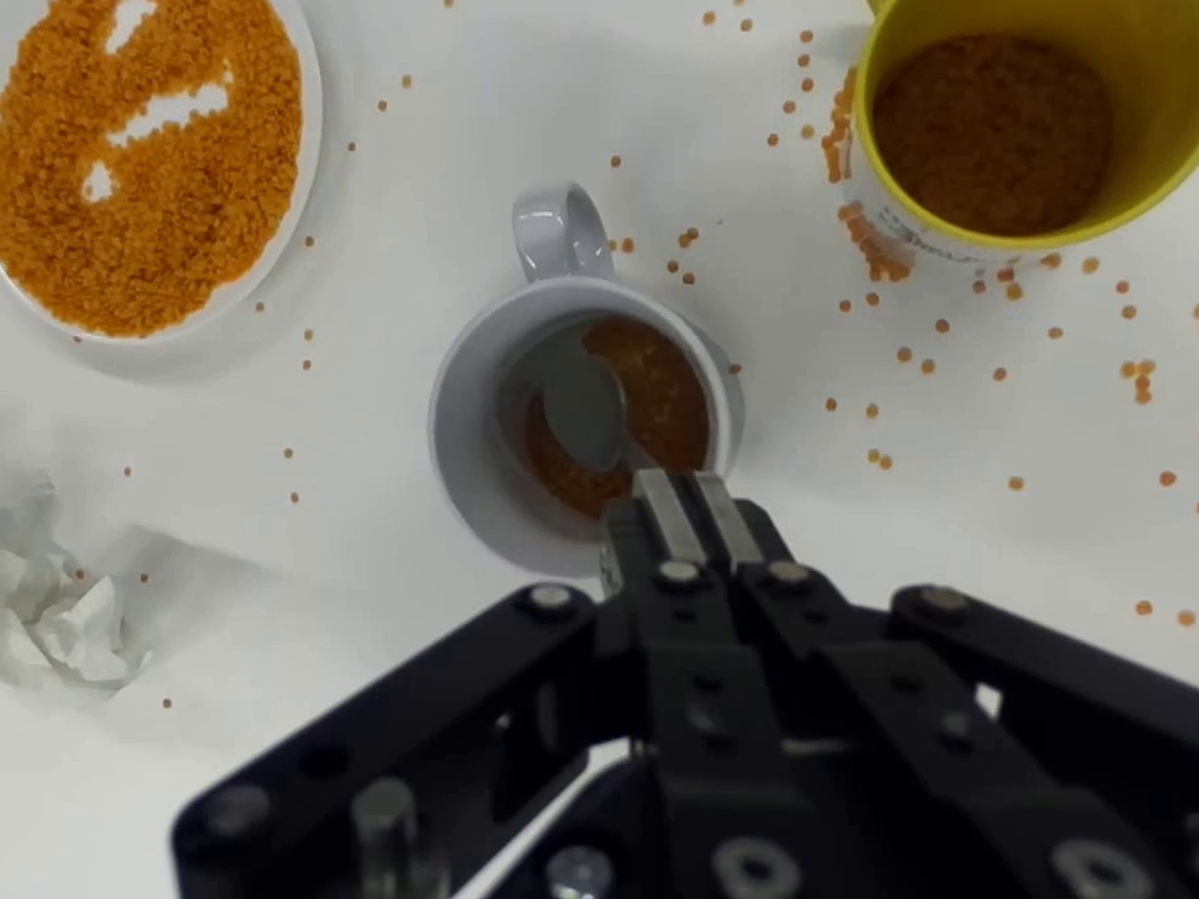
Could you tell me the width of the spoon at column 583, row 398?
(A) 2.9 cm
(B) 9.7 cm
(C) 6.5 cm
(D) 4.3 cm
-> (A)
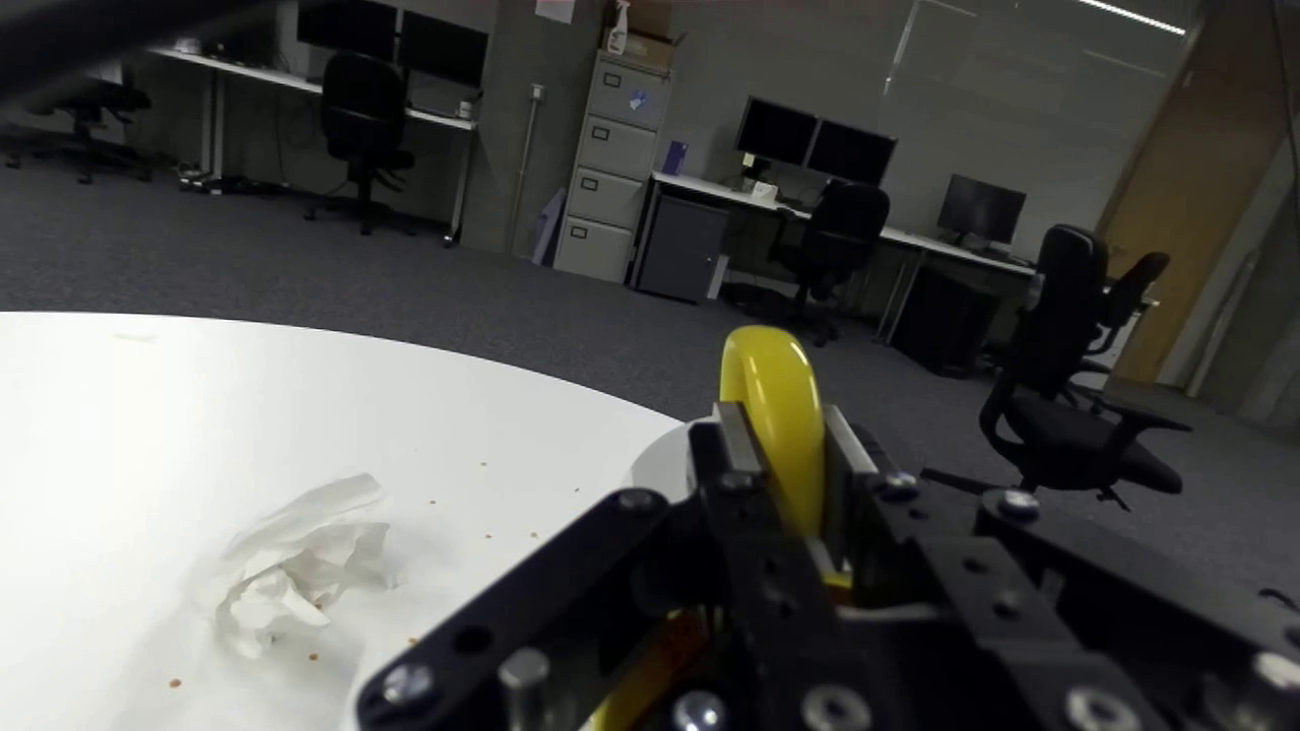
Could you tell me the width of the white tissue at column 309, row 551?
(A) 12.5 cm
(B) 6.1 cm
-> (B)
